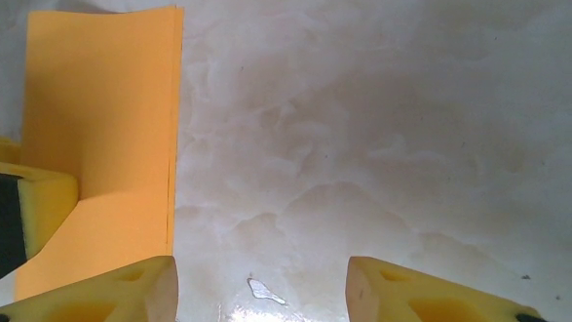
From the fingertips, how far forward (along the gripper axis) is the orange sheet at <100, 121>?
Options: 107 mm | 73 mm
107 mm
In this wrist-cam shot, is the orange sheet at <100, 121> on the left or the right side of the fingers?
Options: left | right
left
